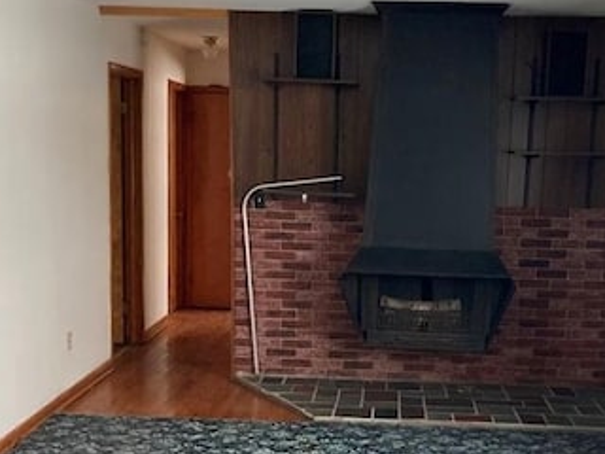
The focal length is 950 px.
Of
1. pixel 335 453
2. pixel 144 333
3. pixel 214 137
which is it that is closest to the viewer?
pixel 335 453

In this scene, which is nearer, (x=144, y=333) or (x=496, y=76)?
(x=496, y=76)

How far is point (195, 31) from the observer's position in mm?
7086

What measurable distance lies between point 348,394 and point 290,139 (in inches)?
63.4

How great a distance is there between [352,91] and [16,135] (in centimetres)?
208

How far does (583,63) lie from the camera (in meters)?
5.72

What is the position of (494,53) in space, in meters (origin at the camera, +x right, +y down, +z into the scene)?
(1.07, -0.96, 5.34)

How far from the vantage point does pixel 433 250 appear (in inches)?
210

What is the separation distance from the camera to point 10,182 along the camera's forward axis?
4.67 m

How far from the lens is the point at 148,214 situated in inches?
286

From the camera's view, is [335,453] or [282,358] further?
[282,358]

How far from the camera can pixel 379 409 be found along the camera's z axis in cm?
533

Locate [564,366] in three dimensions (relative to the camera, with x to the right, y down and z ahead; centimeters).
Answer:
(166, 88, 588)

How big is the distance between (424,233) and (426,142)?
51 centimetres

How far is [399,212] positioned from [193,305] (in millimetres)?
3534

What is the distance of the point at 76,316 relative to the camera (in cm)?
565

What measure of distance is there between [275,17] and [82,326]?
2.19 metres

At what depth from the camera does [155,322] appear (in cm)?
757

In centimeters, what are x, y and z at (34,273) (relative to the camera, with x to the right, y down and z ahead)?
(-137, 24, 499)

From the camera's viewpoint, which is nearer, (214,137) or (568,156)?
(568,156)

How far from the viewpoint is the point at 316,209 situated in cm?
597

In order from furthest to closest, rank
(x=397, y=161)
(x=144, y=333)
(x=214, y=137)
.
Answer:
(x=214, y=137), (x=144, y=333), (x=397, y=161)

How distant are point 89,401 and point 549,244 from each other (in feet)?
9.56
